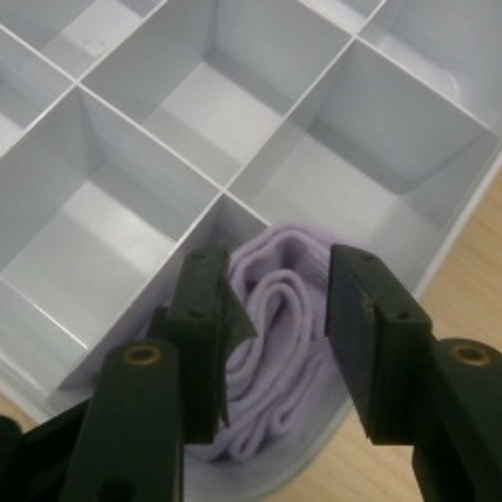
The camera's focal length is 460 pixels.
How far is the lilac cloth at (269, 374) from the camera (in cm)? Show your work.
Real span ≈ 6.3 cm
Edge pixels: (250, 457), (304, 229)
Span in pixels = √((304 − 250)² + (457 − 229)²) = 234 px
Distance = focal length × real span / span in pixels = 460 × 6.3 / 234 = 12.4 cm
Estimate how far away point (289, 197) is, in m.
0.20
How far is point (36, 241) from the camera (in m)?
0.19
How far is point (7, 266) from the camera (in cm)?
18.5
